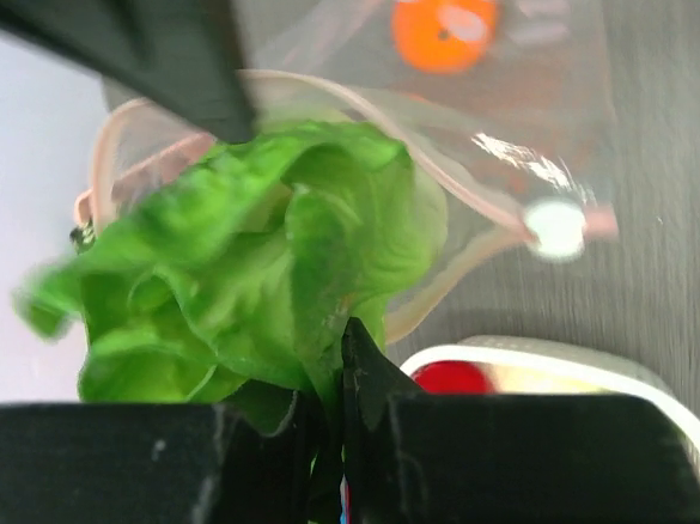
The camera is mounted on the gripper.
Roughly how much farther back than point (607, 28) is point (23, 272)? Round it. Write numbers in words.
twenty-three centimetres
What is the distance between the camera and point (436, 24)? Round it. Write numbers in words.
thirty-nine centimetres
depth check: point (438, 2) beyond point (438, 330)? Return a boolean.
false
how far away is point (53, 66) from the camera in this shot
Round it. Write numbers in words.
sixty centimetres
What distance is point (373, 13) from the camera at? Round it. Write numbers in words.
forty-one centimetres
